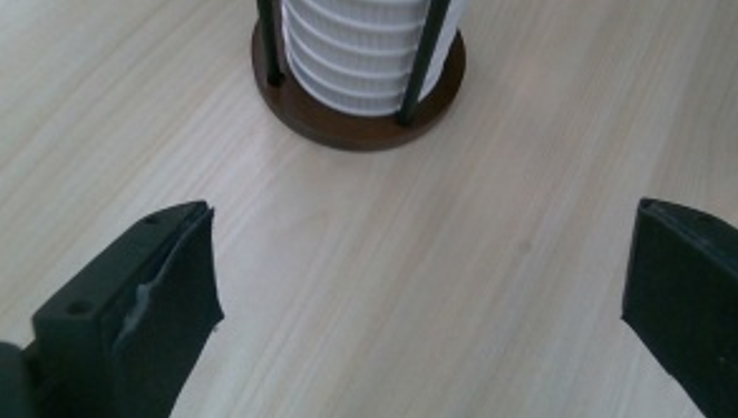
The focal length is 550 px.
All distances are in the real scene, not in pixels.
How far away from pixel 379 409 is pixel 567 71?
0.201 metres

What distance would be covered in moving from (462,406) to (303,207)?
0.108 m

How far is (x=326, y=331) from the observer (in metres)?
0.229

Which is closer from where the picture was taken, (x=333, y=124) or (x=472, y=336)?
(x=472, y=336)

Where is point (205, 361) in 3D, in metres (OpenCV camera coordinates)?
(-0.065, 0.061, 0.219)

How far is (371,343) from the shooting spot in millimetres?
229

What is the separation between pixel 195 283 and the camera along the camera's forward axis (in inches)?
3.60

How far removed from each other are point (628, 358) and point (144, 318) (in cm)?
22.3

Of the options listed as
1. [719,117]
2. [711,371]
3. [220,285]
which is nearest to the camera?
[711,371]

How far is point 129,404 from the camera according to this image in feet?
0.233

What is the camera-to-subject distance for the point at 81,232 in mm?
233

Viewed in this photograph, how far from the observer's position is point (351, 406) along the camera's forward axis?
22.0 centimetres

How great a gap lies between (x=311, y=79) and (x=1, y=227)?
14.7cm

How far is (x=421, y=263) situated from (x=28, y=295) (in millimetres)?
164

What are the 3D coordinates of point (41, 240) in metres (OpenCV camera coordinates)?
(-0.139, 0.013, 0.230)

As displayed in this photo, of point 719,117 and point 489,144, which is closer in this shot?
point 489,144

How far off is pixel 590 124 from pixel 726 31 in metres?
0.122

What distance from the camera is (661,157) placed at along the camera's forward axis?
0.281 meters

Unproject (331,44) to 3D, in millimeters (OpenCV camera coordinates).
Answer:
(-16, -68, 224)

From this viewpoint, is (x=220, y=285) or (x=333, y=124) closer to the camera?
(x=220, y=285)

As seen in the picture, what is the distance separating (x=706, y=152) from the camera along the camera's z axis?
0.285m

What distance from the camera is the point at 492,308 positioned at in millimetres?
240

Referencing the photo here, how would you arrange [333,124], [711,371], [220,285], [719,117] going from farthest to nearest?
[719,117] > [333,124] > [220,285] > [711,371]
